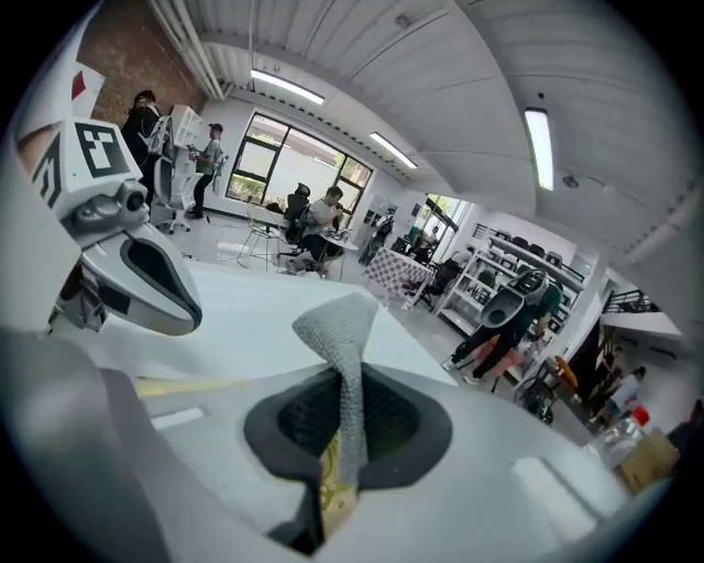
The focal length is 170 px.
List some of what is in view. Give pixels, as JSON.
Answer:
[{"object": "cloth", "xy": [342, 331]}]

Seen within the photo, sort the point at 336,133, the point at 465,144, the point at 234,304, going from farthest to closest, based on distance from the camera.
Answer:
the point at 336,133
the point at 465,144
the point at 234,304

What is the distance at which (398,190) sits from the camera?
4.951 meters

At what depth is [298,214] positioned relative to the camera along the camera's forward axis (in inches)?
94.27

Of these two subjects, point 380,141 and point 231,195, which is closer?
point 380,141

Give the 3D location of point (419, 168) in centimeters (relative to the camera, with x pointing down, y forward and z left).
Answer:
(-300.2, 380.2, -181.3)

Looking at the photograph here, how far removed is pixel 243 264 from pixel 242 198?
9.498ft

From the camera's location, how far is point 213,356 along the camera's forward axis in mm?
179

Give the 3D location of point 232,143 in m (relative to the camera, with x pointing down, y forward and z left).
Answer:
(-3.266, 2.763, 2.851)

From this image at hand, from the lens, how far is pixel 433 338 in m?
2.429

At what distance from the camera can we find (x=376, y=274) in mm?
2634

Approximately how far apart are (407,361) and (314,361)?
217 mm

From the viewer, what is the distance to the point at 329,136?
345.8cm

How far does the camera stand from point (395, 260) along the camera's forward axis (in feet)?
7.811

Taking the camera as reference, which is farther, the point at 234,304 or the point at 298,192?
the point at 298,192

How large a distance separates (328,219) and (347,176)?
3.153 meters

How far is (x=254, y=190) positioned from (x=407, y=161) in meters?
3.781

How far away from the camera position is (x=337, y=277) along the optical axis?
2.856m
